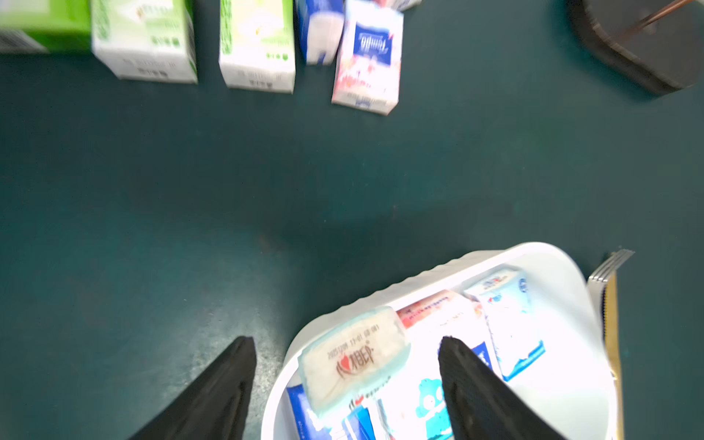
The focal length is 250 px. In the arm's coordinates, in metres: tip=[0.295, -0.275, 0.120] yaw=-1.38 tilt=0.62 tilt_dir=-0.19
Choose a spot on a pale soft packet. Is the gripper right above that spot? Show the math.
Pale soft packet: pixel (355, 357)
Spot straight below the gripper: (314, 294)
Error right in the image ≈ 0.011 m
Error up in the image ≈ -0.015 m
Image right, in the arm's axes = (cos(yaw), sin(yaw)) = (cos(-1.38), sin(-1.38)) = (0.190, -0.982)
Image up, in the arm's axes = (-sin(yaw), cos(yaw)) = (0.982, 0.190)
Move = error right × image right + error up × image up = 0.011 × (0.190, -0.982) + (-0.015) × (0.982, 0.190) = (-0.013, -0.014) m
Goal = tip + move = (0.295, -0.275) + (-0.013, -0.014) = (0.282, -0.289) m
Distance to move = √((-0.013)² + (-0.014)²) = 0.019 m
Lined up (within 0.02 m)? 0.019 < 0.02, so yes
